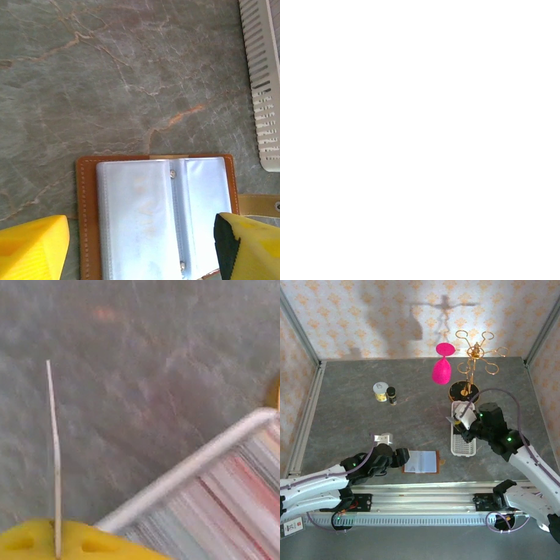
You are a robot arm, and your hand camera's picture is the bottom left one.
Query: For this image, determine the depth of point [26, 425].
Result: Roughly 30.6 cm.
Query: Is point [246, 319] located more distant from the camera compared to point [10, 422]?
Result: Yes.
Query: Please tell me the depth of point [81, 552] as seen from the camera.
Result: Roughly 7.9 cm.
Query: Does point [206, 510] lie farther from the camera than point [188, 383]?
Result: No.
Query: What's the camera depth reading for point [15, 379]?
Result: Roughly 31.4 cm.
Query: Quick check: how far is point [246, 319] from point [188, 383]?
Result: Roughly 8.5 cm.
